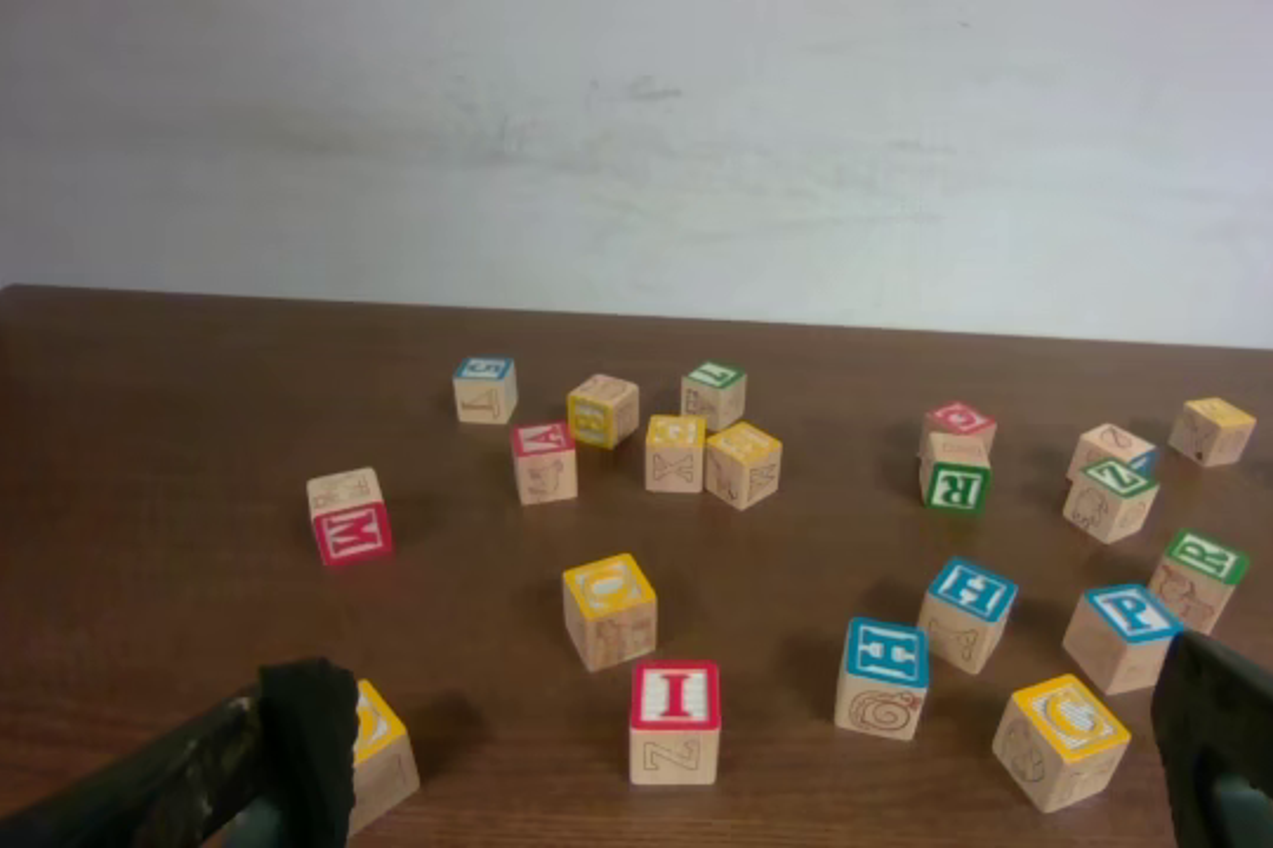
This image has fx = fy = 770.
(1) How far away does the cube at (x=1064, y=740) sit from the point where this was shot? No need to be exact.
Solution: about 10 inches
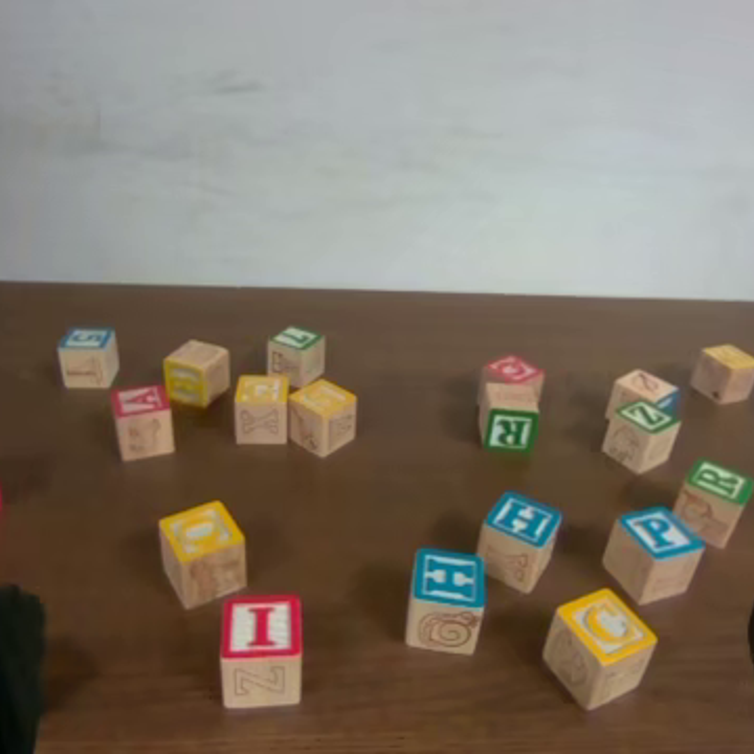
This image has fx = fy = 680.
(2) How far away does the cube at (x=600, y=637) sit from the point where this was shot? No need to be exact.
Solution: about 11 inches
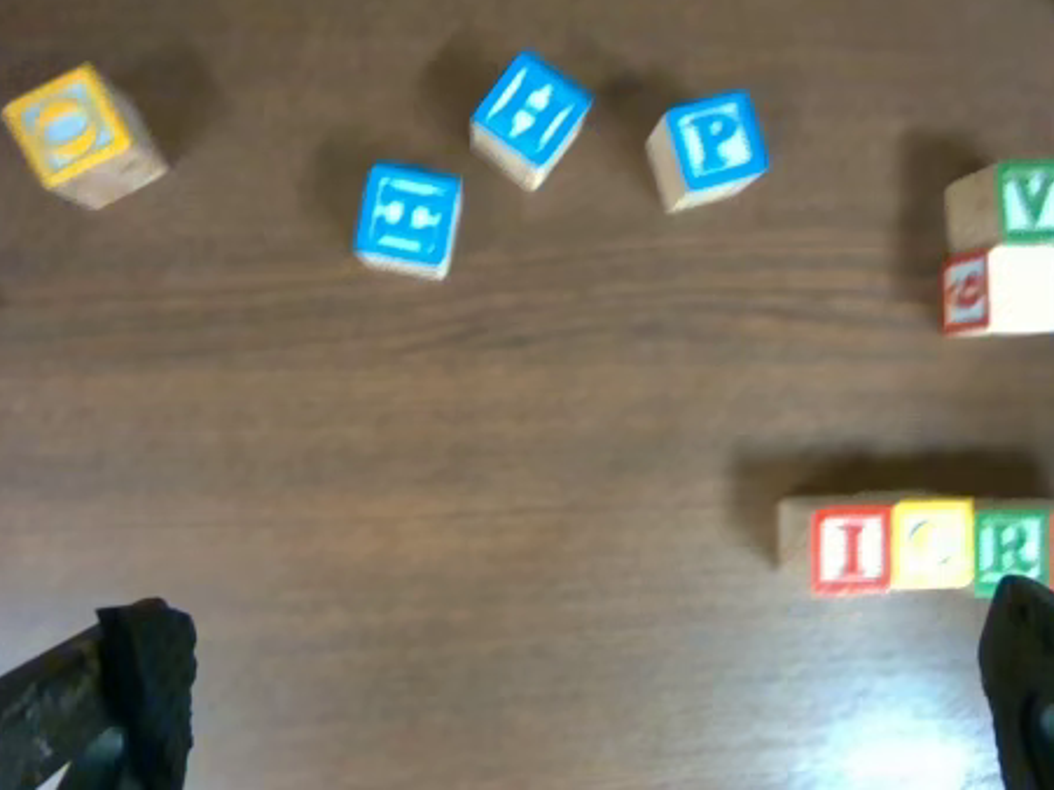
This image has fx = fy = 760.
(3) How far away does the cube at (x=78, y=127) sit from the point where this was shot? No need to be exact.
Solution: about 10 inches
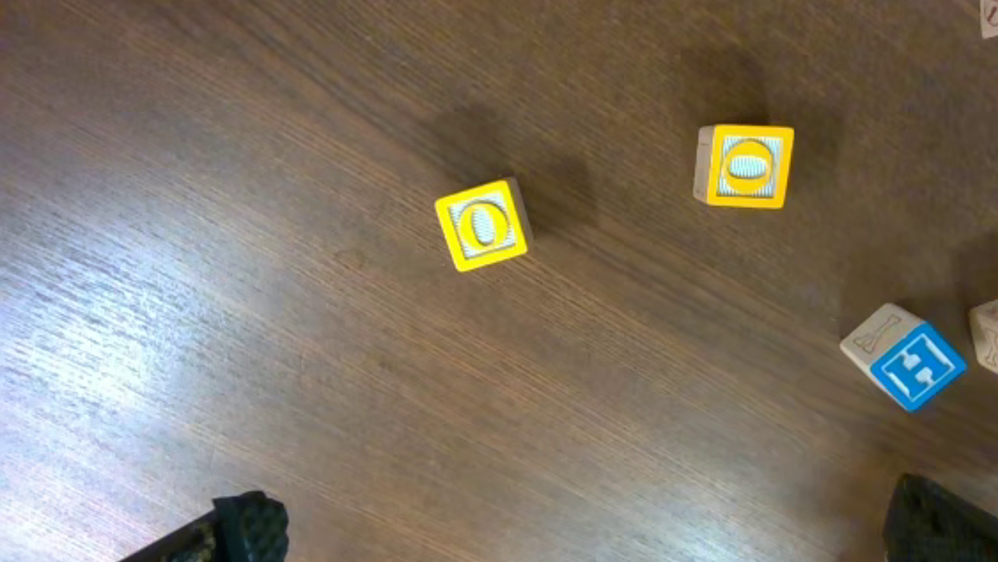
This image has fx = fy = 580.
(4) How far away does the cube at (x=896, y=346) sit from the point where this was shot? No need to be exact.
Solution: about 9 inches
